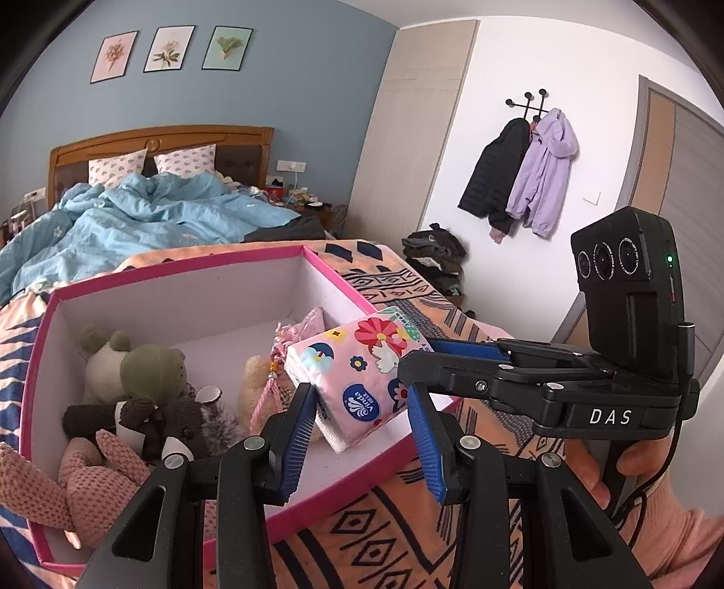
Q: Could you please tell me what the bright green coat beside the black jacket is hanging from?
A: The coat beside the black jacket is actually light purple rather than bright green, and it hangs from a black wall hook rack.
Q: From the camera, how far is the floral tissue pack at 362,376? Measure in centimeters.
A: 12.6 cm
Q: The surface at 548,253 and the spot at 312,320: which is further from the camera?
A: the surface at 548,253
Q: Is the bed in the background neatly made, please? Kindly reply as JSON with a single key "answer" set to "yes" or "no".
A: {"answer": "no"}
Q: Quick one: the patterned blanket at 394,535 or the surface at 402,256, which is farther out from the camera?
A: the surface at 402,256
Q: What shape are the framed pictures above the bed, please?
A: The framed pictures are rectangular.
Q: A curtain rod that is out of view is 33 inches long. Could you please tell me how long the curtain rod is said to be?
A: The curtain rod is said to be 33 inches long.
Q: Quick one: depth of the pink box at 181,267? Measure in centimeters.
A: 22.5 cm
